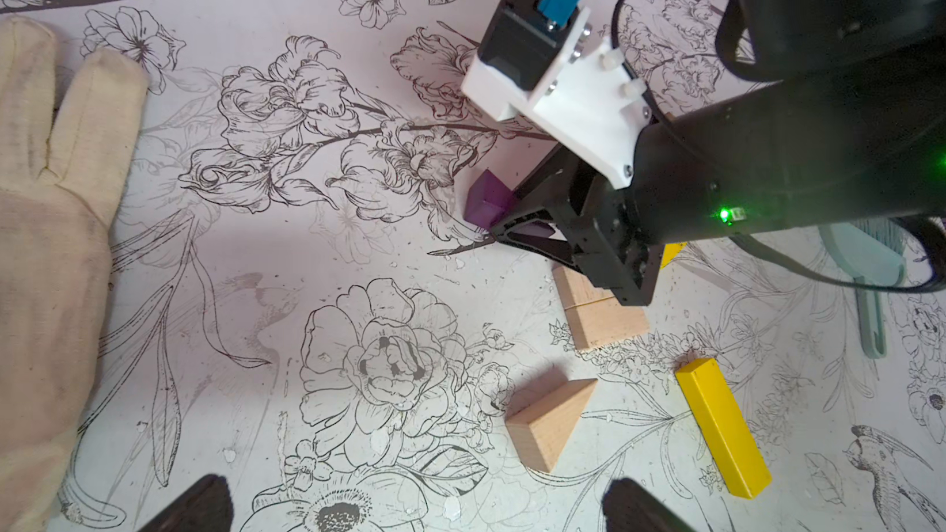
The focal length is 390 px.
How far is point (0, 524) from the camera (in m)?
0.157
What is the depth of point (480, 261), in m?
0.278
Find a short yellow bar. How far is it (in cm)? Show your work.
Position in the image: (709, 395)
Opposite edges: (705, 438), (744, 419)
Size in the image = sqrt((744 - 705)**2 + (438 - 419)**2) = 43 px
Physical size ~ 3.3 cm
Distance from the camera = focal length * physical size / size in the image = 390 * 3.3 / 43 = 29.9 cm
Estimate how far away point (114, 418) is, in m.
0.191
